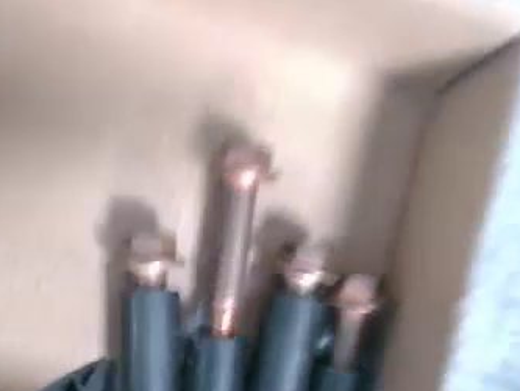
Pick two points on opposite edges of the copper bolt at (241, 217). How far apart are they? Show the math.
Physical span ~ 5.5 cm
Edges: (234, 332), (247, 144)
Apparent span = sqrt((247 - 234)**2 + (332 - 144)**2) = 188 px
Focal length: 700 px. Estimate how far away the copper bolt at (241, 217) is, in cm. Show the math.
Distance = focal length * physical span / apparent span = 700 * 5.5 / 188 = 20.5 cm
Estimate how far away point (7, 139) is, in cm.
21.0
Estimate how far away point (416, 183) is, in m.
0.21
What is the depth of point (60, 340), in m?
0.21
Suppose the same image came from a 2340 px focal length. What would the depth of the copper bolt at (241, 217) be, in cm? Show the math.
Distance = focal length * physical span / apparent span = 2340 * 5.5 / 188 = 68.5 cm
